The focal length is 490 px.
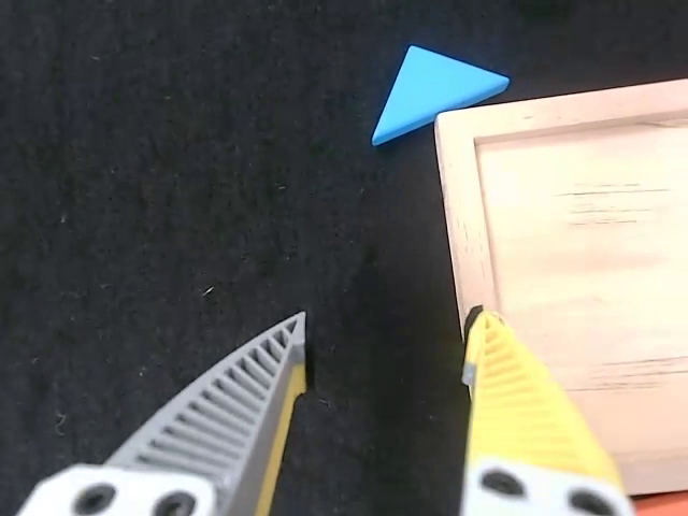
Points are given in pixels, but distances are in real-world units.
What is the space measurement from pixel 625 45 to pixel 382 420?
14.9 centimetres

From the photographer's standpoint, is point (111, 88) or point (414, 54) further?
point (111, 88)

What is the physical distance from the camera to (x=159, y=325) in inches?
6.59

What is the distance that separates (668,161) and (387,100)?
0.297ft

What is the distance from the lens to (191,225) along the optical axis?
0.557ft

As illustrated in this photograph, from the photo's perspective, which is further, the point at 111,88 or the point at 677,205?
the point at 111,88

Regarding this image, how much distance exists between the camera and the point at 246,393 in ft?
0.326

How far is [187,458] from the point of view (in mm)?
82

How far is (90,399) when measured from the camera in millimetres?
167

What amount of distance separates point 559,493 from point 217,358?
0.118 m

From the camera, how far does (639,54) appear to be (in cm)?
16.4

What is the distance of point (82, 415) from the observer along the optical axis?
6.57 inches

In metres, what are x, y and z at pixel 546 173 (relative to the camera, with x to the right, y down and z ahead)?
(0.068, -0.025, 0.155)

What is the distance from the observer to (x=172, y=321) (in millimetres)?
167

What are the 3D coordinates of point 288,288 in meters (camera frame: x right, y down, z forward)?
(-0.015, 0.012, 0.166)

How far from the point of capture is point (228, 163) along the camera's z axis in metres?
0.173

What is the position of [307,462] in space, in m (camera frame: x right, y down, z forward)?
(-0.008, 0.068, 0.160)

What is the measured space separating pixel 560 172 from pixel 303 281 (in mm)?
90

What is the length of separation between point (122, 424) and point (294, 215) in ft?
0.299
